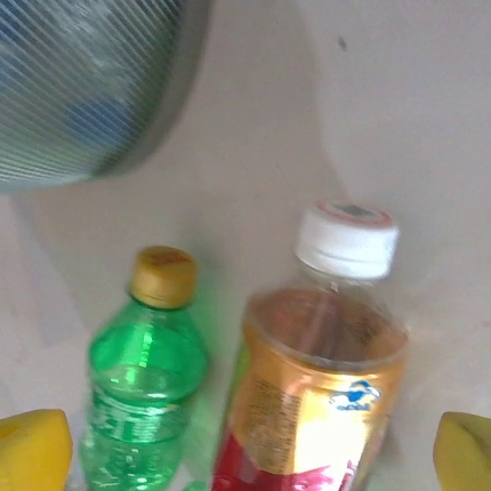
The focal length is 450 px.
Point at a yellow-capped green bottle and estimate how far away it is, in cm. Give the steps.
Position in the image: (149, 361)
Edge pixels: (90, 372), (200, 383)
Size in pixels = sqrt((200 - 90)^2 + (383 - 372)^2) = 111 px
Real size ≈ 5.5 cm
Distance = focal length * real size / size in pixels = 450 * 5.5 / 111 = 22.3 cm
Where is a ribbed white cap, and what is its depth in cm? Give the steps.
Position in the image: (346, 239)
Edge pixels: (301, 230), (394, 251)
Size in pixels = sqrt((394 - 301)^2 + (251 - 230)^2) = 95 px
Real size ≈ 3.0 cm
Distance = focal length * real size / size in pixels = 450 * 3.0 / 95 = 14.2 cm
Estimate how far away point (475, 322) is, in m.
0.153
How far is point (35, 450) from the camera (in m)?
0.081
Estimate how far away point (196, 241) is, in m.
0.238
